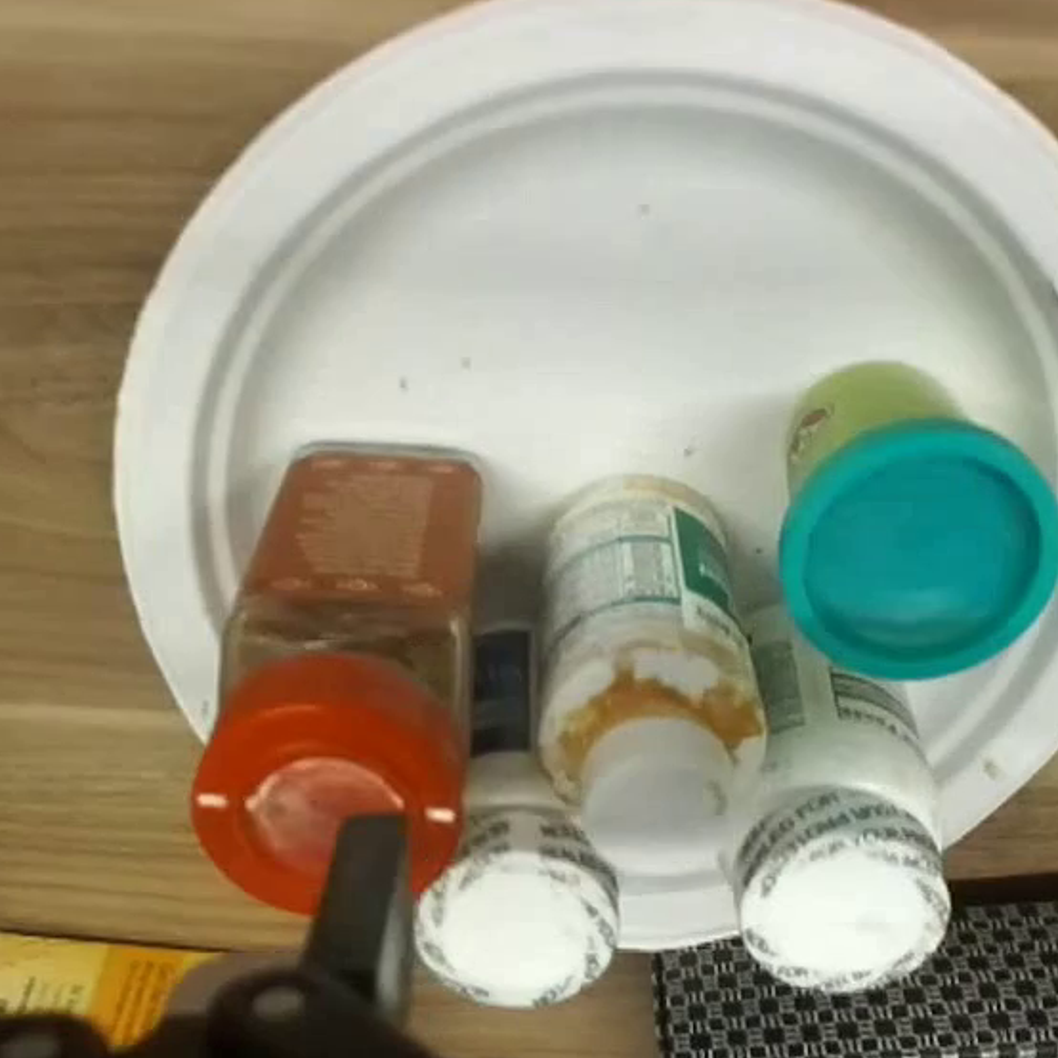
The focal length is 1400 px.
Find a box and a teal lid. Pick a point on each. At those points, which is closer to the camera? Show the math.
Box: at (929, 1015), depth ≈ 32.8 cm
Teal lid: at (919, 547), depth ≈ 25.3 cm
Comparison: 25.3 < 32.8
Closer: teal lid
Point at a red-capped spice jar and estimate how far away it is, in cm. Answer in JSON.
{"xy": [359, 604], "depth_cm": 24.8}
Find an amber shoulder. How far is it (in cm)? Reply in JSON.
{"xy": [644, 682], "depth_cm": 24.7}
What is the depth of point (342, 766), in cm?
22.0
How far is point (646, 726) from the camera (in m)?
0.245
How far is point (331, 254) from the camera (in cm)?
27.5
